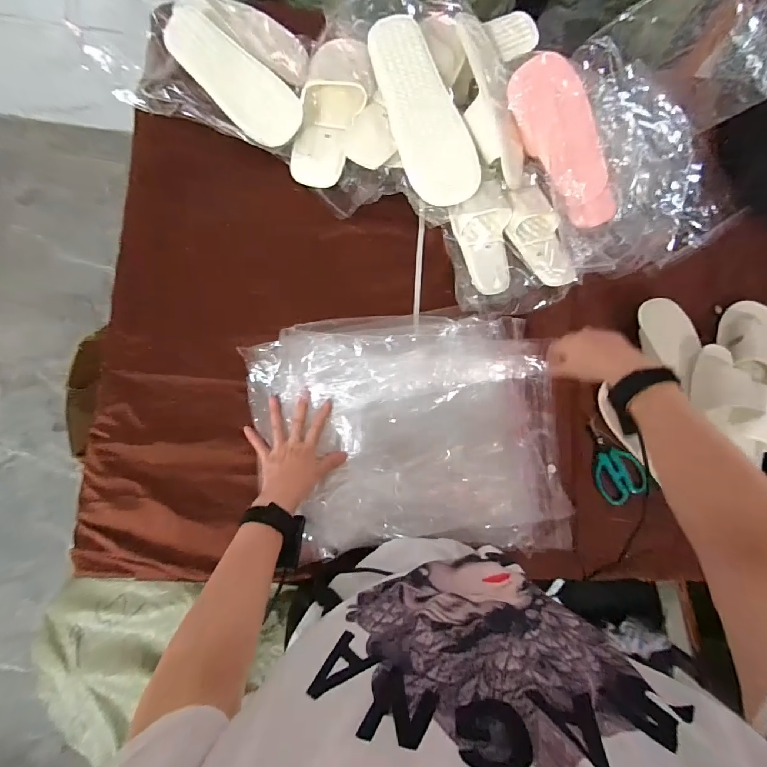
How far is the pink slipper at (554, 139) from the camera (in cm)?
60.7
